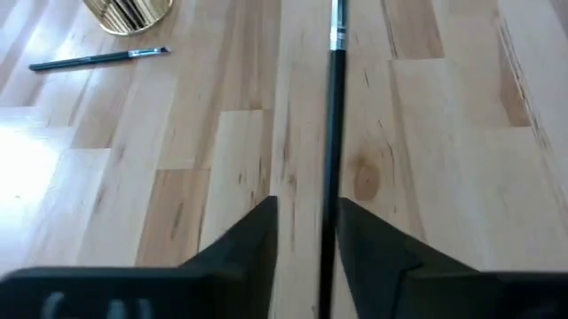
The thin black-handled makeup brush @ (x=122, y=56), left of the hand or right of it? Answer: left
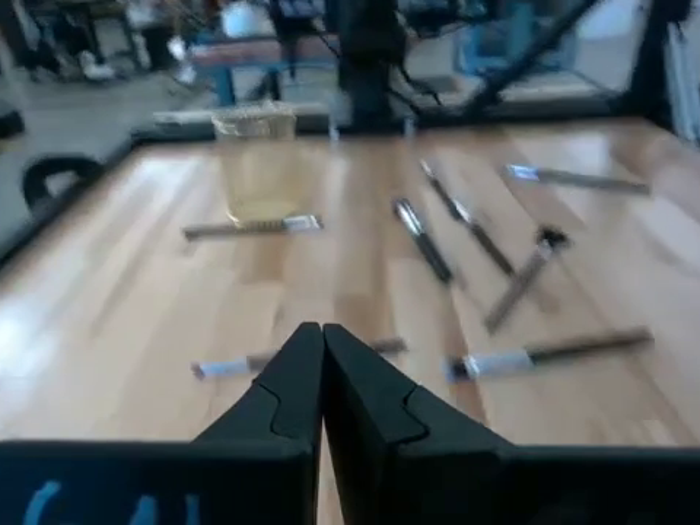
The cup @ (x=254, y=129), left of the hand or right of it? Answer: left
